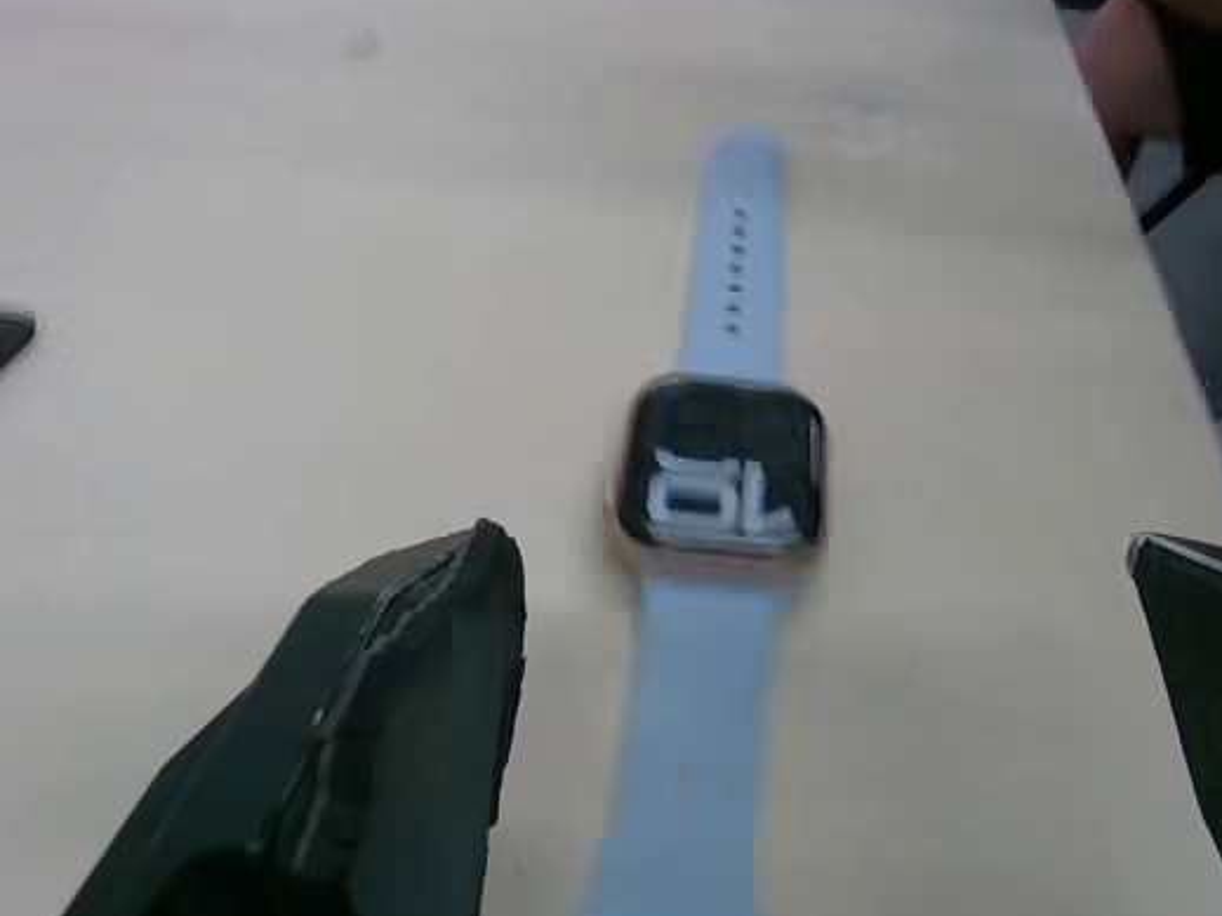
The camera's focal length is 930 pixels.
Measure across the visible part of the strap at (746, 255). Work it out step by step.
Physical size: about 2.1 cm
Edges: (695, 254), (782, 257)
Apparent size = sqrt((782 - 695)^2 + (257 - 254)^2) = 87 px
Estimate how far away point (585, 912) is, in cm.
12.2
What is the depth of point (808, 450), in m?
0.168
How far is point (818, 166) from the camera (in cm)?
24.6
